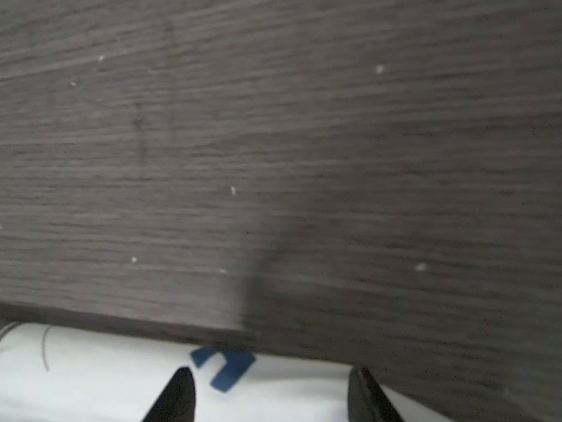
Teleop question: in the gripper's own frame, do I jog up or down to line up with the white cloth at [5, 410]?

Down.

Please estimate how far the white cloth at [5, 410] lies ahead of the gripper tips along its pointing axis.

About 3.0 centimetres.

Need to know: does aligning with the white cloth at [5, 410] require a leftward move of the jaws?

Yes.

